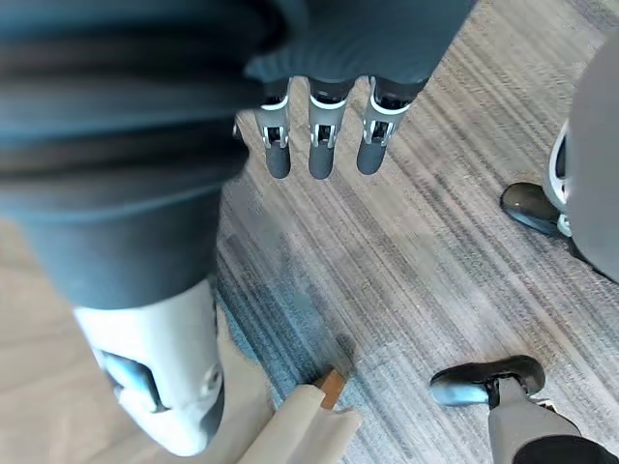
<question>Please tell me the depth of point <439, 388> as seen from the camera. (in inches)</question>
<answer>Looks like 22.3 in.</answer>
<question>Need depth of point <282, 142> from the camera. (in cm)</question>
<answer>Its depth is about 15.4 cm.</answer>
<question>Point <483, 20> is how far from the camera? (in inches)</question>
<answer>21.5 in, roughly.</answer>
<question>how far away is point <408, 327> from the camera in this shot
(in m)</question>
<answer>The camera is 0.586 m from point <408, 327>.</answer>
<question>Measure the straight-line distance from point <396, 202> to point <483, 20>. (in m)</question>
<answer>Around 0.374 m.</answer>
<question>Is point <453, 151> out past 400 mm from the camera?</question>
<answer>Yes.</answer>
